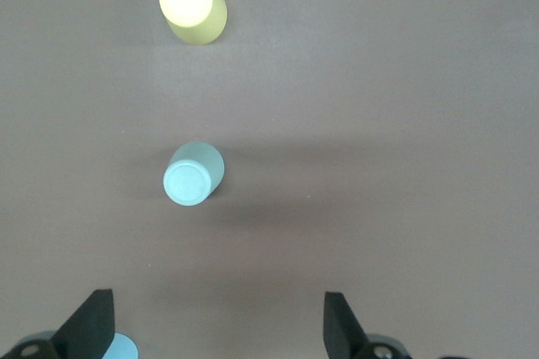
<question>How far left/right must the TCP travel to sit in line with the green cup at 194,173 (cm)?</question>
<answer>4.6 cm left.</answer>
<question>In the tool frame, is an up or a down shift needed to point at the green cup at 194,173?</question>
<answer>Up.</answer>
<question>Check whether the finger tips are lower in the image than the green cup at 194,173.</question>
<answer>Yes.</answer>
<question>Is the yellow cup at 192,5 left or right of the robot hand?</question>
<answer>Left.</answer>
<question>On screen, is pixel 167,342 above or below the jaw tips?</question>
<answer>Below.</answer>
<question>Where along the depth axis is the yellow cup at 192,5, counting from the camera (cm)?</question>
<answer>Roughly 36.9 cm.</answer>
